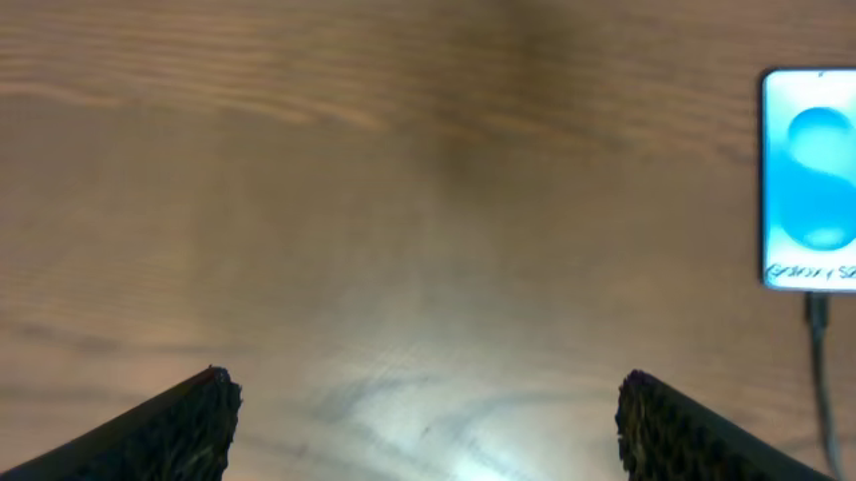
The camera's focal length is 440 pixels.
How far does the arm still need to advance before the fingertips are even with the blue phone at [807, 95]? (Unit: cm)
roughly 24.9 centimetres
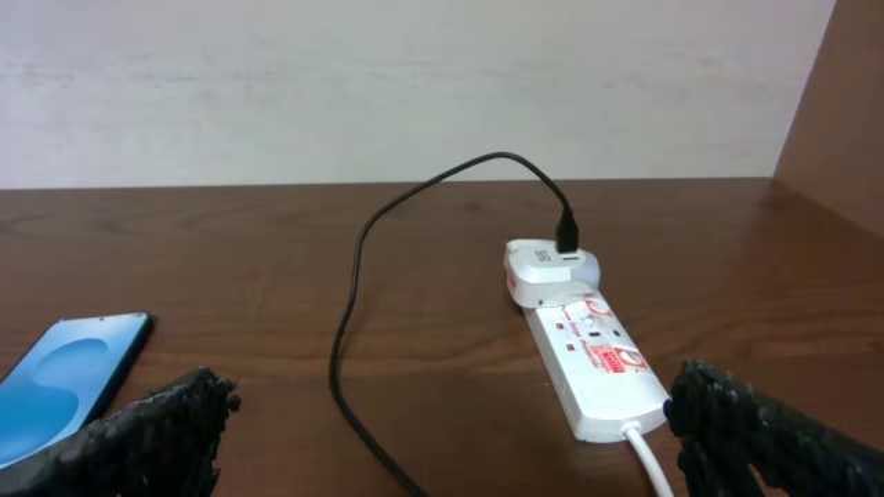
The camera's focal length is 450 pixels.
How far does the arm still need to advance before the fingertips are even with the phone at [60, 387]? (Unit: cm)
roughly 15.4 centimetres
